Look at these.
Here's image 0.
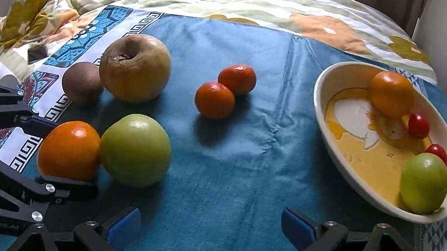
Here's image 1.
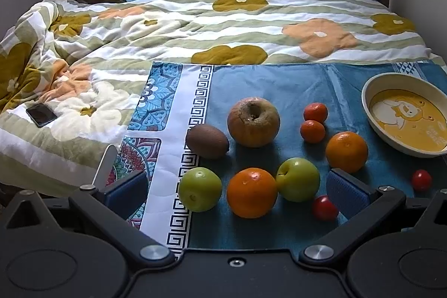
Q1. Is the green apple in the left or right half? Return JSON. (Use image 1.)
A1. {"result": "right"}

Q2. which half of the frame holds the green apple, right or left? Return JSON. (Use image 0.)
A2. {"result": "left"}

